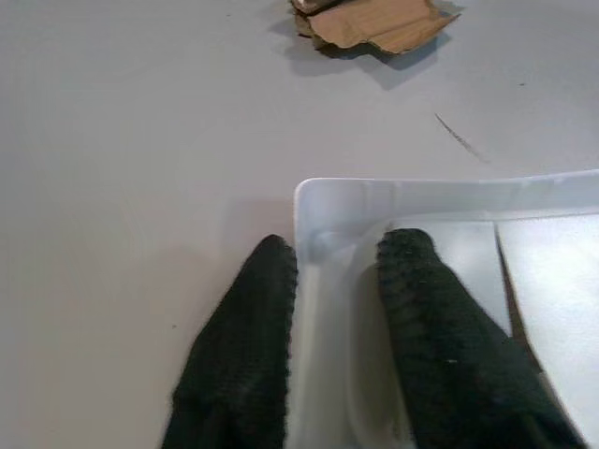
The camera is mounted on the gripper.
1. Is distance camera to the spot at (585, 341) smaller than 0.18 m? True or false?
True.
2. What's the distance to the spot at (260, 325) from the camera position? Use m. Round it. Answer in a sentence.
The spot at (260, 325) is at a depth of 0.07 m.
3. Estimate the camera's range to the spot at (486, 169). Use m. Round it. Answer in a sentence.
The distance from the camera to the spot at (486, 169) is 0.16 m.
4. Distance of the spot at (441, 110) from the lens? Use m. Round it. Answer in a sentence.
The range from the camera to the spot at (441, 110) is 0.18 m.
